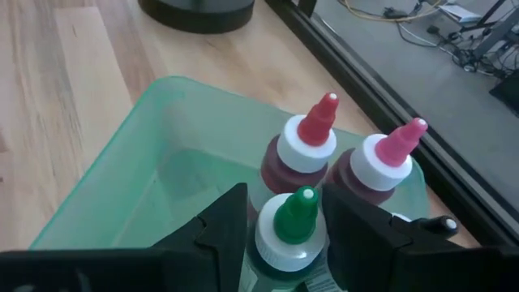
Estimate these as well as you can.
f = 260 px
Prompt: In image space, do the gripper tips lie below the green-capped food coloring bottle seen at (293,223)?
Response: No.

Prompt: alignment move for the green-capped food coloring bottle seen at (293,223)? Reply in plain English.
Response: The sideways and vertical offset from the gripper's axis to the green-capped food coloring bottle seen at (293,223) is 0.1 centimeters right and 0.2 centimeters down.

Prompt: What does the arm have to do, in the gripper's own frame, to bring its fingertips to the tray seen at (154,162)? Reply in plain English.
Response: The fingertips will meet the tray seen at (154,162) after a gripper-frame move of 9.1 centimeters left, 2.5 centimeters down and 8.7 centimeters forward.

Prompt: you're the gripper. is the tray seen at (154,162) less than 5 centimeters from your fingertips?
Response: no

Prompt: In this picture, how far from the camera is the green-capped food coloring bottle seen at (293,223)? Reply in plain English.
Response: The distance between the lens and the green-capped food coloring bottle seen at (293,223) is 9.3 centimeters.

